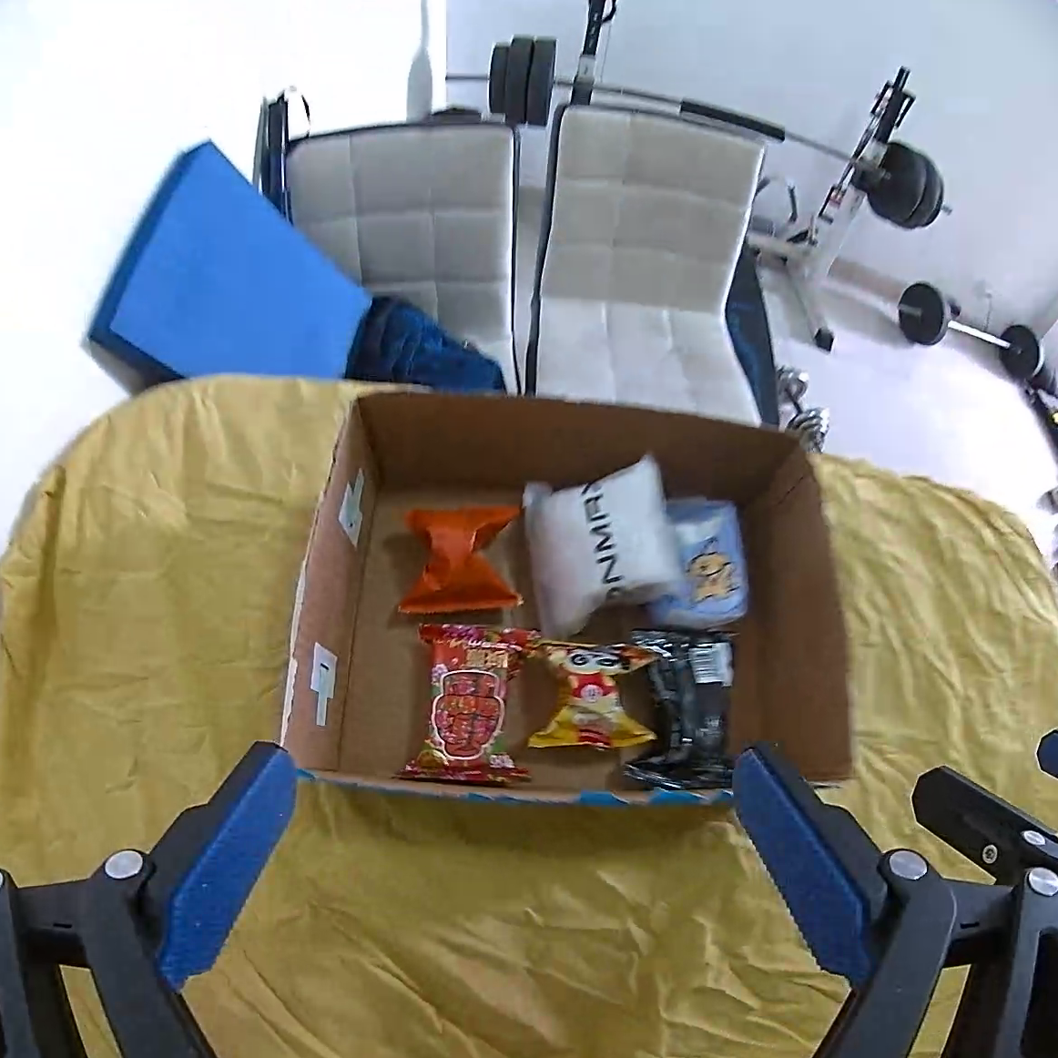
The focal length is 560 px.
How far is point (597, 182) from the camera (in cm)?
74.5
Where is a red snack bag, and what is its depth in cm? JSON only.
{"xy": [460, 581], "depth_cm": 36.4}
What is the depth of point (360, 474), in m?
0.363
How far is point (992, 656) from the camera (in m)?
0.414
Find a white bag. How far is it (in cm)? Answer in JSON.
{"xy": [601, 540], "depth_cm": 36.0}
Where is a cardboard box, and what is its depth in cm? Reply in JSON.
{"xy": [409, 450], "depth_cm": 38.6}
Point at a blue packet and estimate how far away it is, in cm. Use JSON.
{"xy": [713, 597], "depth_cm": 36.8}
